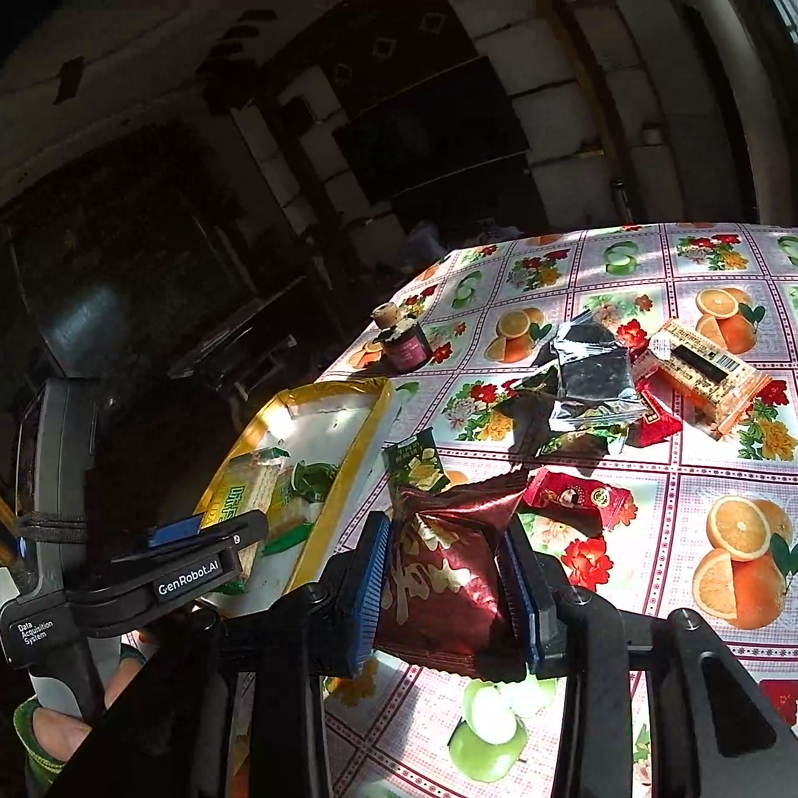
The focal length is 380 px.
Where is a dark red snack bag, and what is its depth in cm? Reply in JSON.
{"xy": [444, 602], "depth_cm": 9.1}
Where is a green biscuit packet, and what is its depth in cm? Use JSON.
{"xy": [413, 461], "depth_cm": 34.3}
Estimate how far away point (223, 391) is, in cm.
160.3
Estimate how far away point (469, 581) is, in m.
0.09
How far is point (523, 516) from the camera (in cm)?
26.1
